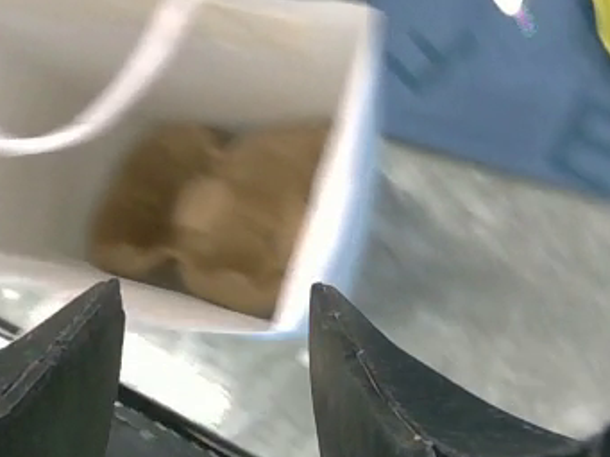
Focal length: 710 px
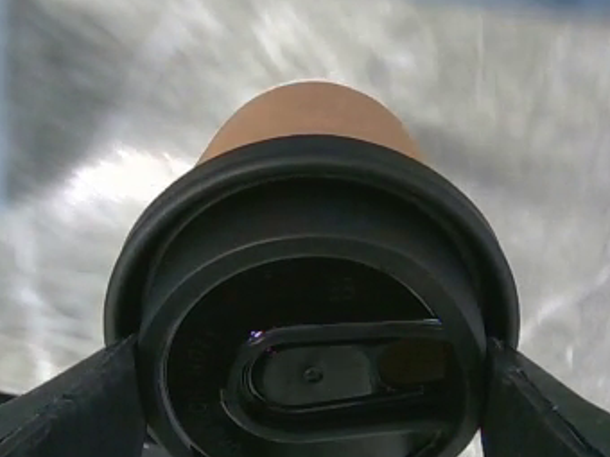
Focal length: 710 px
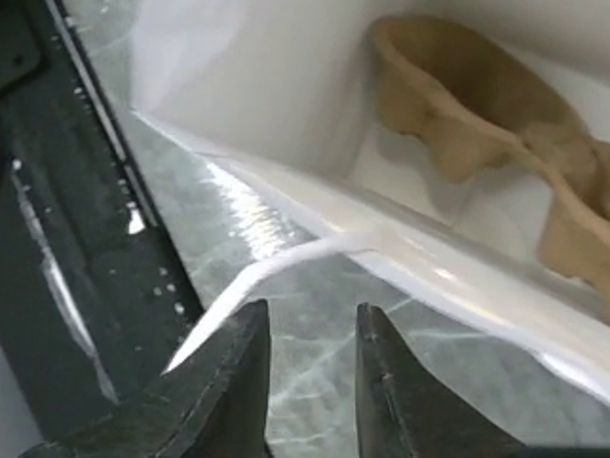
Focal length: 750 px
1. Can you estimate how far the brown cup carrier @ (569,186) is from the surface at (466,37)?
118 millimeters
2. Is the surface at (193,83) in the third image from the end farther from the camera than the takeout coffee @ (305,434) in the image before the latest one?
yes
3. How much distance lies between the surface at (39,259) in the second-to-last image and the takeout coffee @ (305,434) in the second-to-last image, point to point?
246 millimeters
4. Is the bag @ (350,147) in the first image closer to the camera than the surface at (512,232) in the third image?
yes
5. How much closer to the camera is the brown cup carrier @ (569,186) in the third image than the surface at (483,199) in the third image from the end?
134 millimeters
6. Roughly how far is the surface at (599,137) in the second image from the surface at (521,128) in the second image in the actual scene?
36 millimeters
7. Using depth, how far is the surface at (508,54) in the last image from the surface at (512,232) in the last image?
100 millimeters
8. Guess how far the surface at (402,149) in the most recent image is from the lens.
433 millimeters
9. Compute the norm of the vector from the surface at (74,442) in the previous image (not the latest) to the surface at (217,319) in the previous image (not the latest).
36 millimeters
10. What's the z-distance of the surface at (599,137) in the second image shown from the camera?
315 millimeters
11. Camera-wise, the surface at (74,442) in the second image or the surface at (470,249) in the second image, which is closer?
the surface at (74,442) in the second image
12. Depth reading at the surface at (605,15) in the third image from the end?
462 millimeters
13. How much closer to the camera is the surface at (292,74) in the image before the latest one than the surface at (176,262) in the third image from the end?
81 millimeters
